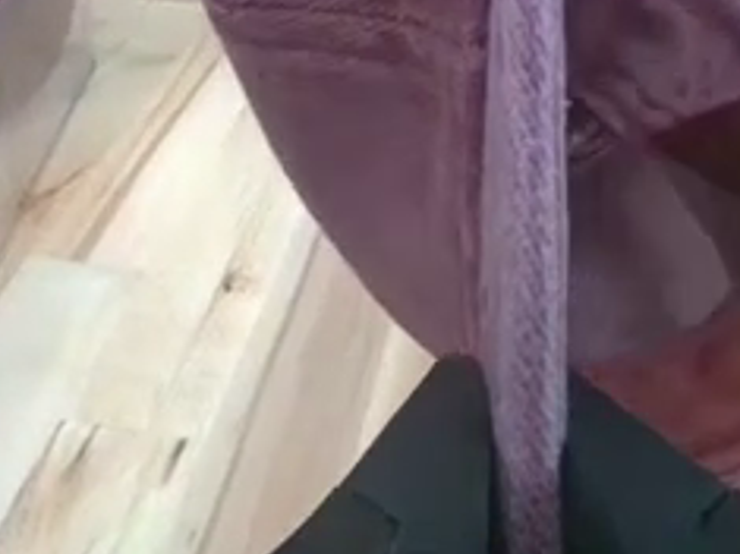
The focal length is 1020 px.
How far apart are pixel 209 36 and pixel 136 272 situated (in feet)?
0.61

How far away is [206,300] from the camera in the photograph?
1.134 ft

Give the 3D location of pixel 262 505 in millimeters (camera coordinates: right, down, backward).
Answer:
(-29, 62, -281)

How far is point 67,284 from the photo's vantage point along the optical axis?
0.35m

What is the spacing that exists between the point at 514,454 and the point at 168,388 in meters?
0.24

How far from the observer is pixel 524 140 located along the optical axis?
0.292 feet

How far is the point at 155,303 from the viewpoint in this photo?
13.61 inches

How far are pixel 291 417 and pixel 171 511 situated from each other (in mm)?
45

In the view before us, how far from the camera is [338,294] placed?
349 mm

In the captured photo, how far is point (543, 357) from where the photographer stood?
0.09 m

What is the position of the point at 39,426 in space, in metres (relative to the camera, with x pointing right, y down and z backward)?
(-0.096, 0.043, -0.303)

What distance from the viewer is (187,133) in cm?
42.9

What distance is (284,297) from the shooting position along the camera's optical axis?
347 mm

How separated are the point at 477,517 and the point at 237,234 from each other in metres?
0.31

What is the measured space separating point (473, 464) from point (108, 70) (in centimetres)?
42.6

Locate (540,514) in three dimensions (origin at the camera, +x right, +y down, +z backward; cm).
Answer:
(1.4, 1.9, -8.3)

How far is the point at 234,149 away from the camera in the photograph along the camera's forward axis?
42.1 centimetres
